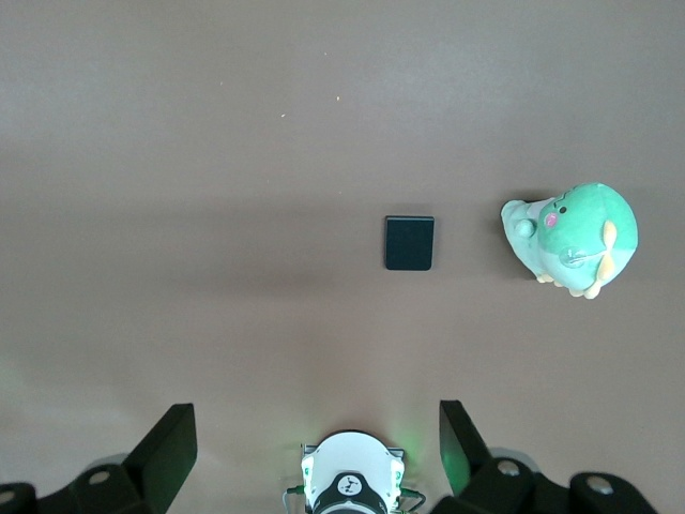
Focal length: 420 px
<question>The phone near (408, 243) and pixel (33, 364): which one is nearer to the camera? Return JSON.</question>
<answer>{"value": "phone near (408, 243)"}</answer>
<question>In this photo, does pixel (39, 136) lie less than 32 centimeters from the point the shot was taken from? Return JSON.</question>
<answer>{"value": false}</answer>
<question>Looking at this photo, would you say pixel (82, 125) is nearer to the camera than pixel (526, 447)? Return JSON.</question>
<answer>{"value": true}</answer>
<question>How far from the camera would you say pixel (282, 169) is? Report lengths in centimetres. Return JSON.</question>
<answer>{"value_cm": 62.1}</answer>
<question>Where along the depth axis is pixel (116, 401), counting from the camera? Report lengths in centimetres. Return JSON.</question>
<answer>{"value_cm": 75.9}</answer>
